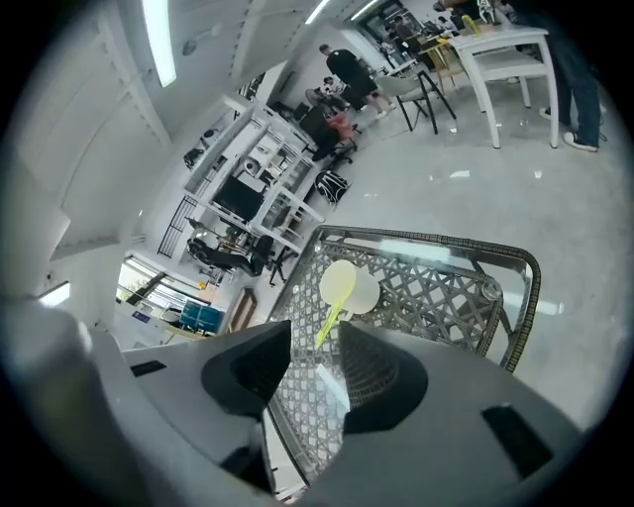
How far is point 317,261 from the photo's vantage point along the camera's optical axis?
0.494m

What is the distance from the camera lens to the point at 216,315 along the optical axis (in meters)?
3.015

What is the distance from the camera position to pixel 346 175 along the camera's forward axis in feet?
6.516

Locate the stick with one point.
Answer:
[329, 321]

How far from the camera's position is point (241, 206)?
4.713 ft

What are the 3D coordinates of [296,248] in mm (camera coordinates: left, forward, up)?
(246, 1736, 34)

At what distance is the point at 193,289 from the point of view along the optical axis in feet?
17.092

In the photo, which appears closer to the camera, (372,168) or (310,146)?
(372,168)

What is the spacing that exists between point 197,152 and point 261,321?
9.097ft

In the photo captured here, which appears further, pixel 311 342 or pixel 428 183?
pixel 428 183

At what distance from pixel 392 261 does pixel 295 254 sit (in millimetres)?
1717

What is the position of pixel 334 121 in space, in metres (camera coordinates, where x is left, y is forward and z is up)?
(-0.292, 2.134, 2.276)

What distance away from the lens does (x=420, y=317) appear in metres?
0.205

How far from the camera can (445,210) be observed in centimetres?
77.7

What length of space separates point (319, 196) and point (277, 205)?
2.694 ft

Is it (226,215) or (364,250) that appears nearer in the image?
(364,250)

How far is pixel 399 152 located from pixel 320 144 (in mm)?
1356

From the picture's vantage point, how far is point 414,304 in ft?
0.728

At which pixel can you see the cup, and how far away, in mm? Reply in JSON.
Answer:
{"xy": [353, 289], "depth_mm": 225}
